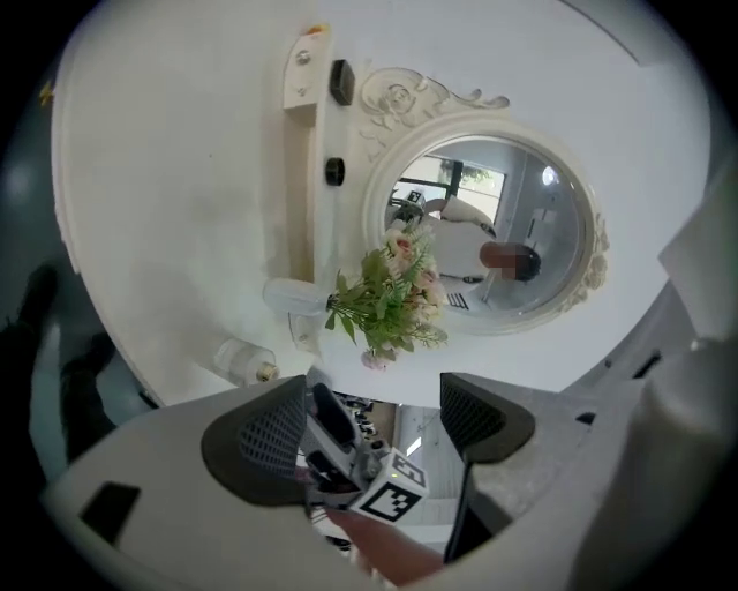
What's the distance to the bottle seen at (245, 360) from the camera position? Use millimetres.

186

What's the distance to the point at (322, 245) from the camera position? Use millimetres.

304

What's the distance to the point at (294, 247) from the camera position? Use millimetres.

353

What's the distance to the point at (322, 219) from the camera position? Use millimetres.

283

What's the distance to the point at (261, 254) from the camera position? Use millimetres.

264

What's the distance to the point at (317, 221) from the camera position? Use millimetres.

273

